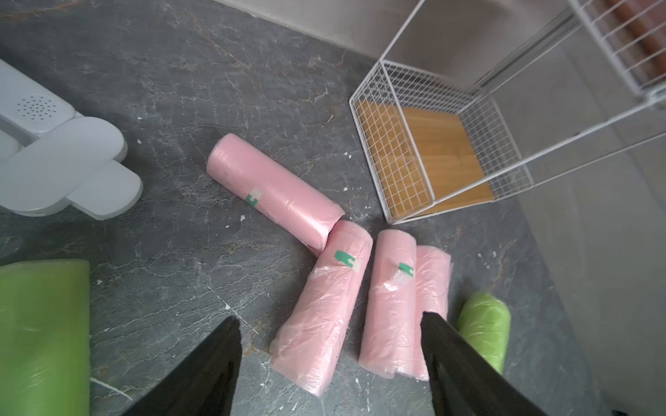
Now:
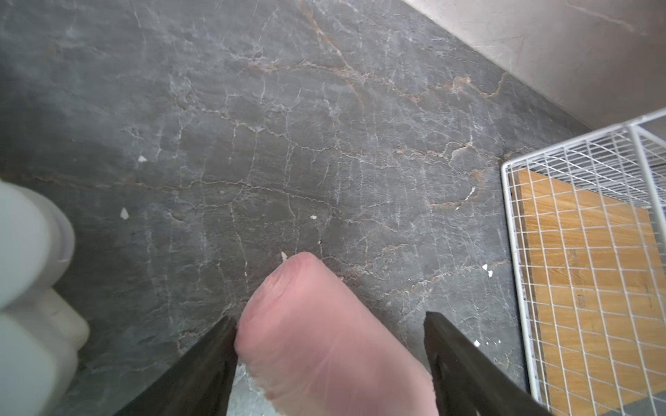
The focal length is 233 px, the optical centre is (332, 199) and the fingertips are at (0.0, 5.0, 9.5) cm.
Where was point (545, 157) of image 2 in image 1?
[363, 89]
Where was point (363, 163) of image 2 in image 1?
[259, 109]
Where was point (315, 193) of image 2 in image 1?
[234, 125]
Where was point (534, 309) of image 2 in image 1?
[378, 167]
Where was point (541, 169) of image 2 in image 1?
[372, 98]
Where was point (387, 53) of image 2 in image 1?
[261, 51]
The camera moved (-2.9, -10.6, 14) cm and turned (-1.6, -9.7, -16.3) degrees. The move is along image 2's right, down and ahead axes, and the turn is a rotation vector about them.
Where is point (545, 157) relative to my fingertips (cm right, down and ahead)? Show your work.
In image 1: (363, 89)
Lens distortion: small
Corrected for the turn = (363, 89) rotated by (1.6, 9.7, 16.3) degrees = (438, 95)
Disparity in x = 438 - 545 = -107 px
Pixels from centre = 438 - 332 = 106 px
Depth = (focal length * move right - pixels from centre * move ahead) / disparity = (233 * (-2.9) - 106 * 14) / (-107) = (-675.7 - 1484) / (-107) = -2159.7 / (-107) = 20.2 cm
Right of the camera ≈ 18.5 cm
Down from the camera ≈ -3.4 cm
From the fingertips = (right, down, depth) - fingertips = (18.5, -3.4, 20.2) - (0.0, 5.0, 9.5) = (18.5, -8.4, 10.7) cm
Between the fingers? no
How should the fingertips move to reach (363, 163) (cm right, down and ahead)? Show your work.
In image 1: (259, 109)
Lens distortion: small, but non-square pixels can throw off triangulation
Depth by eye ≈ 15.7 cm
Right of the camera = (x - centre x) * depth / focal length = (363 - 332) * 15.7 / 233 = 2.1 cm
Down from the camera = (y - centre y) * depth / focal length = (163 - 199) * 15.7 / 233 = -2.4 cm
From the fingertips = (right, down, depth) - fingertips = (2.1, -2.4, 15.7) - (0.0, 5.0, 9.5) = (2.1, -7.4, 6.2) cm
Between the fingers? no
